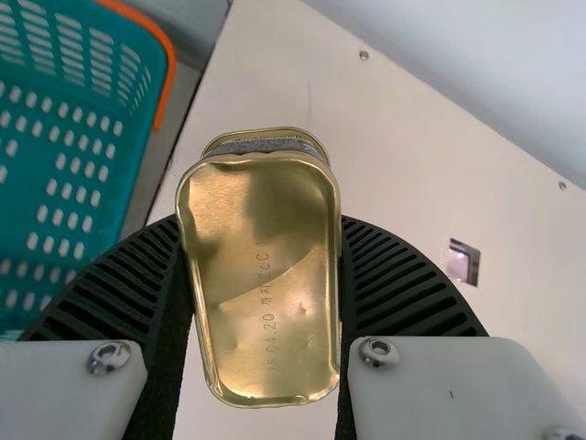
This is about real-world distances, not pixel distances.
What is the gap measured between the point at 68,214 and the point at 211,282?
46.3cm

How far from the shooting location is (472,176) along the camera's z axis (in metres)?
0.522

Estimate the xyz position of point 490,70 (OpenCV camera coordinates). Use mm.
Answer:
(281, -206, 505)

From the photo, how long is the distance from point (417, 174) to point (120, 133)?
42.7cm

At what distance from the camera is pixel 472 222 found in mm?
506

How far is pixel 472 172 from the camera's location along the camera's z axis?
0.524 metres

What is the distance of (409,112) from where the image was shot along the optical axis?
481mm

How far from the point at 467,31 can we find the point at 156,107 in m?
0.398

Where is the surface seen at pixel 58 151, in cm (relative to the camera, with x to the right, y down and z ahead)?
(-32.3, -8.6, 48.6)

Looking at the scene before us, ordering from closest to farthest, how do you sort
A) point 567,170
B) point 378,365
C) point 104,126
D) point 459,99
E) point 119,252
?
point 378,365, point 119,252, point 104,126, point 459,99, point 567,170

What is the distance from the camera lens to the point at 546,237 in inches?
23.03

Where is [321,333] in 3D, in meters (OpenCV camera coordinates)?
(0.009, 0.038, 0.115)

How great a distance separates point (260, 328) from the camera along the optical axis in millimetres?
115

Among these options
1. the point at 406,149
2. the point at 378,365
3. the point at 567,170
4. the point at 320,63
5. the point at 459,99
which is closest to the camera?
the point at 378,365

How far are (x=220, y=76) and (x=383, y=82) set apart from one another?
0.222m

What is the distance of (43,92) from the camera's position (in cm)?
48.8

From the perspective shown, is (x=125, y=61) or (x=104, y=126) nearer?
(x=125, y=61)

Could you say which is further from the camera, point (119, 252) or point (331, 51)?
point (331, 51)

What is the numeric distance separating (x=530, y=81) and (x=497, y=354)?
0.576m

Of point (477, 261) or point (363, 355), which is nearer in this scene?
point (363, 355)

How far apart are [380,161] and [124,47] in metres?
0.333

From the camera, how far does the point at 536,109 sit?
0.552 meters

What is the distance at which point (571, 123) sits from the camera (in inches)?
22.10
